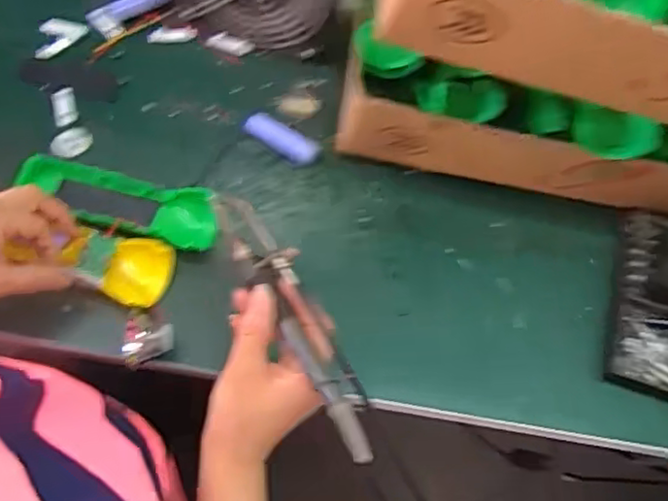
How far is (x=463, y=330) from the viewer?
53.1 cm

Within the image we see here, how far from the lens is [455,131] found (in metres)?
0.525

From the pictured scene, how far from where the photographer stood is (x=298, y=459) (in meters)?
1.108

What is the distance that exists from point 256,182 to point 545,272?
10.15 inches

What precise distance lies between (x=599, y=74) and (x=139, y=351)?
0.375 metres

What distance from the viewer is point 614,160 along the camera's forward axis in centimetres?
52.6

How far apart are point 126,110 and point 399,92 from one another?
0.248m

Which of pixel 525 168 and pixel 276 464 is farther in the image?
pixel 276 464

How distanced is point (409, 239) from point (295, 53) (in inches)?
8.64

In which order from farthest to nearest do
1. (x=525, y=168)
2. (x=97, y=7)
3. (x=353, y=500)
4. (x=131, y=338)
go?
(x=353, y=500) → (x=97, y=7) → (x=525, y=168) → (x=131, y=338)

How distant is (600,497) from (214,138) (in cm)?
93.9

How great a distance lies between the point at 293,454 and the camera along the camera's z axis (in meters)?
1.107

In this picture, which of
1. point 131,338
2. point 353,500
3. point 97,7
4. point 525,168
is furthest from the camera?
point 353,500

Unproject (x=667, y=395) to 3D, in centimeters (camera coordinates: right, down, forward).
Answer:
(25.7, 11.2, 51.9)

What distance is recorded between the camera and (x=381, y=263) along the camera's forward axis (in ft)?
1.799

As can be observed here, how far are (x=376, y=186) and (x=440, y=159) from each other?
5.9 centimetres

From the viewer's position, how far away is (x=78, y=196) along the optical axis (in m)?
0.542

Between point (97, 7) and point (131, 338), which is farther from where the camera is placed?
point (97, 7)

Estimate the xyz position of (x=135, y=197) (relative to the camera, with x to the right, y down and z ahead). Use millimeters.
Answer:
(-167, -44, 536)

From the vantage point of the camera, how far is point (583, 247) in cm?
57.3

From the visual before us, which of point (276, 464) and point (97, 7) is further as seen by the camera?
point (276, 464)

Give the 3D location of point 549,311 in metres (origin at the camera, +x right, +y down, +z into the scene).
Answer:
(0.176, 0.050, 0.548)

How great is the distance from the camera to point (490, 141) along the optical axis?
0.528 m
